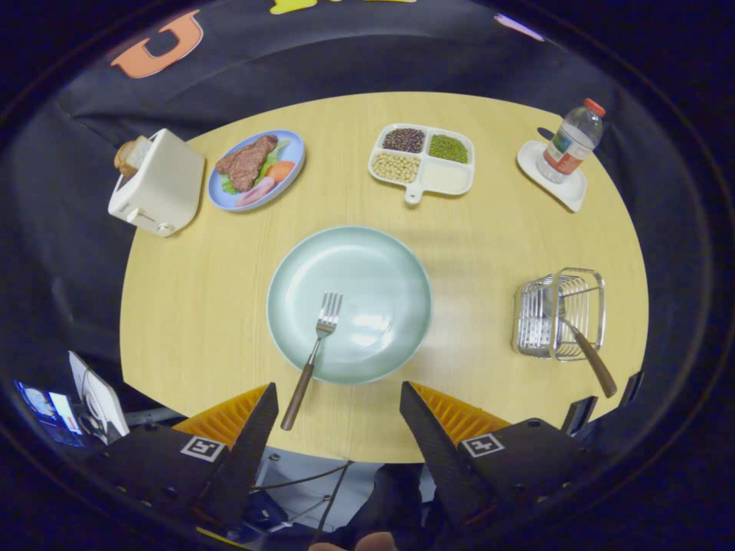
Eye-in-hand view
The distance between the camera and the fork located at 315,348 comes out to 27.4 cm.
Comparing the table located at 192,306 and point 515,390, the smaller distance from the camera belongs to point 515,390.
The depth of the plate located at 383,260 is 30.5 cm.
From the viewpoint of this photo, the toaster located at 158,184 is 25.8 cm away.
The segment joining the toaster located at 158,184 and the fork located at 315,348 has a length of 38.4 cm.
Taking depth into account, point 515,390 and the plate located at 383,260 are 26.5 cm apart.
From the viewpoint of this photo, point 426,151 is 34.1 cm away.
